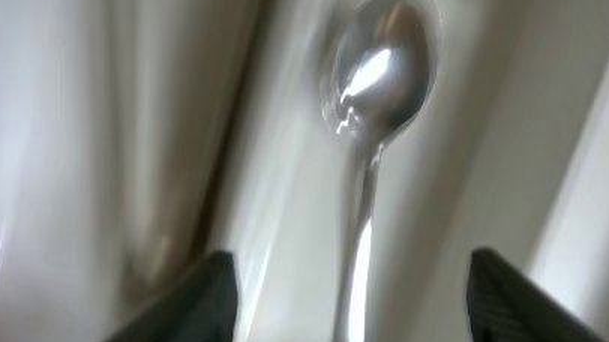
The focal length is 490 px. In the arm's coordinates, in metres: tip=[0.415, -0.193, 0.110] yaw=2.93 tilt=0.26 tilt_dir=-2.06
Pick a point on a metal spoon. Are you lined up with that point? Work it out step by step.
Metal spoon: pixel (378, 81)
Where the gripper would land: (334, 130)
Offset right in the image ≈ 0.018 m
Offset up in the image ≈ 0.020 m
Image right, in the arm's axes = (cos(yaw), sin(yaw)) = (cos(2.93), sin(2.93)) = (-0.978, 0.210)
Image up, in the arm's axes = (-sin(yaw), cos(yaw)) = (-0.210, -0.978)
Move = offset right · image right + offset up · image up = 0.018 · (-0.978, 0.210) + 0.020 · (-0.210, -0.978) = (-0.022, -0.016) m
New position = tip + move = (0.415, -0.193) + (-0.022, -0.016) = (0.393, -0.209) m
Length of the move = √((-0.022)² + (-0.016)²) = 0.027 m
Lined up (within 0.02 m)? 0.027 ≥ 0.02, so no
